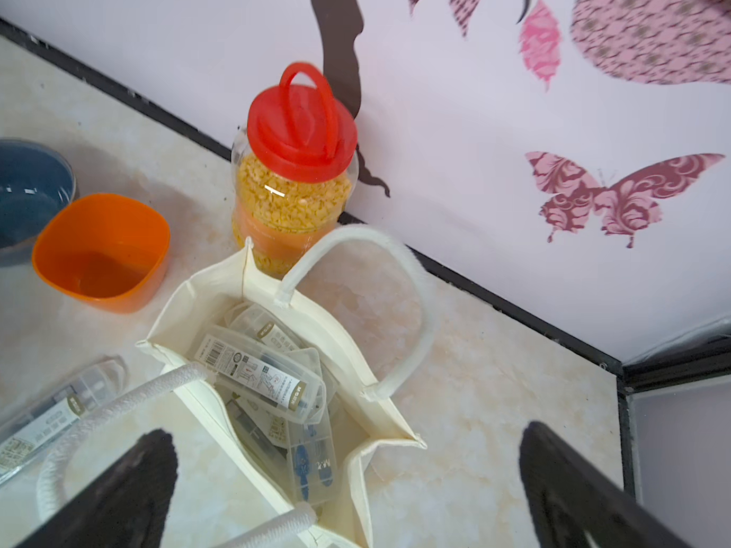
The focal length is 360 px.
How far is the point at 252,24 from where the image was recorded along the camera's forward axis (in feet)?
1.349

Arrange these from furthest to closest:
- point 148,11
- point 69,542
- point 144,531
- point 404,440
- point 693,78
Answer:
1. point 148,11
2. point 693,78
3. point 404,440
4. point 144,531
5. point 69,542

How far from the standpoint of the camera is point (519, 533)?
0.442m

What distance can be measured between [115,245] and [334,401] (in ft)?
1.021

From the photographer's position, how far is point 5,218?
38.6 cm

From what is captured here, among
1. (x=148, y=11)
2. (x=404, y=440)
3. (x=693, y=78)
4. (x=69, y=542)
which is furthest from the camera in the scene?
(x=148, y=11)

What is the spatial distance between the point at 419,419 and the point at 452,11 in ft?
1.403

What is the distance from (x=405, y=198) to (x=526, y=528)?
41.4 cm

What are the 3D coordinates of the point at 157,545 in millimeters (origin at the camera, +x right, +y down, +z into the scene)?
(-52, 62, 90)

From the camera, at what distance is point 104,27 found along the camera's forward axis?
0.475m

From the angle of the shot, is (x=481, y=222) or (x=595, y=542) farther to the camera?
(x=481, y=222)

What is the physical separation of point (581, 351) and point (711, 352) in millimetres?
152

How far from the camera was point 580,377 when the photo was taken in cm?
56.6

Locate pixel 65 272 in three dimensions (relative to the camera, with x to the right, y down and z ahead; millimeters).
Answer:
(-324, -2, 369)

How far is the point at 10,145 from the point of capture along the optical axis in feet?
1.203

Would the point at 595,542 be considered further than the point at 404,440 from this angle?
No

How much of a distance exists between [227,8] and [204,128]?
0.614 feet

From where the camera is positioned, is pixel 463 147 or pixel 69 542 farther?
pixel 463 147

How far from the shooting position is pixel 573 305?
0.586 meters

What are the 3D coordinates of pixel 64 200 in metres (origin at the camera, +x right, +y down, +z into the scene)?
(-0.356, -0.081, 0.398)

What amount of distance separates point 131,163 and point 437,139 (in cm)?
42.0

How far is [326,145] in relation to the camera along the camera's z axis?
0.324m

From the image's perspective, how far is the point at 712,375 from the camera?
0.534m
